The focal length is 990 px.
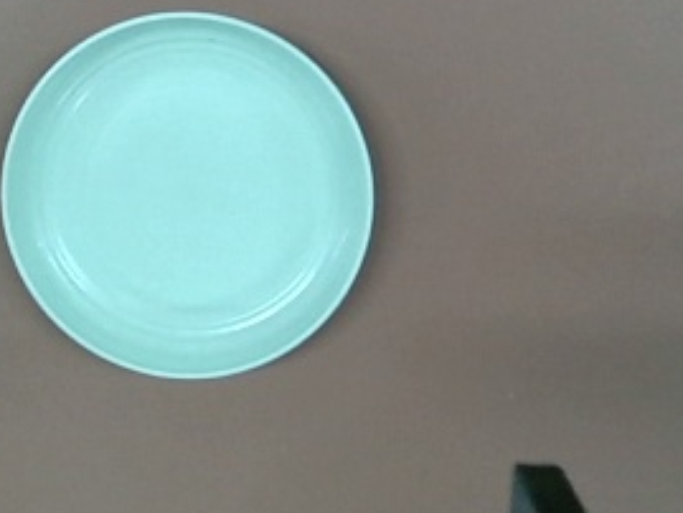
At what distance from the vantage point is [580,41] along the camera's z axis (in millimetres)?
527

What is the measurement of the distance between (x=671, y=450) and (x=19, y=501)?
379mm

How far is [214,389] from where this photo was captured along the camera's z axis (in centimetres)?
57.3

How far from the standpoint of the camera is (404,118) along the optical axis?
1.757 feet

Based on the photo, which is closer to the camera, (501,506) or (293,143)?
(293,143)

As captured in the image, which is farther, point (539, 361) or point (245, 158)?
point (539, 361)

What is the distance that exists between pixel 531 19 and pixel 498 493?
0.27 meters

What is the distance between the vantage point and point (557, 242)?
555mm

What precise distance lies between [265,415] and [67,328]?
0.12 meters

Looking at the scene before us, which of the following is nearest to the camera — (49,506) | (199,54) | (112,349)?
(199,54)

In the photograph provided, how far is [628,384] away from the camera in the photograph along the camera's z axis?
576mm

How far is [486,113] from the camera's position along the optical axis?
53.6 centimetres

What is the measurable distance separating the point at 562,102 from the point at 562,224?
0.07 meters

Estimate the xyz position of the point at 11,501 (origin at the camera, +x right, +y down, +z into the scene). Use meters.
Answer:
(-0.194, 0.142, 0.589)

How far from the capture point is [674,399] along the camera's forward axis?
1.900 feet

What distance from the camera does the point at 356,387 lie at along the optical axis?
0.57 metres

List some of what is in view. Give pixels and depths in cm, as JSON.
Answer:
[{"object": "green plate", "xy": [191, 191], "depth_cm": 53.8}]

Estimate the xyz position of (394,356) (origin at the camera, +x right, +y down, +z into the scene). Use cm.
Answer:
(3.0, 5.5, 56.9)
